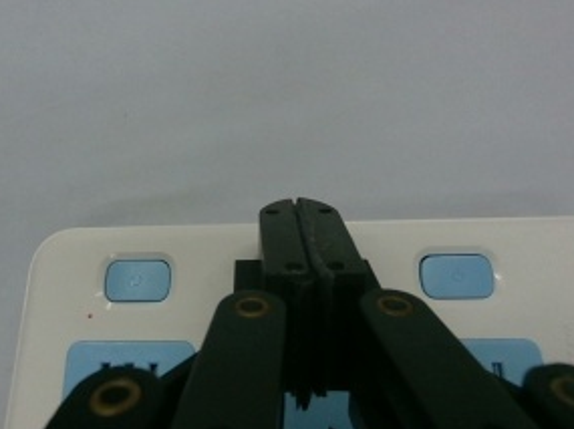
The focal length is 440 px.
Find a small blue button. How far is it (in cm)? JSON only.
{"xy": [456, 274], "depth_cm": 11.2}
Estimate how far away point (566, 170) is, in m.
0.150
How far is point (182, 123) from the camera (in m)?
0.166
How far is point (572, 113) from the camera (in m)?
0.156
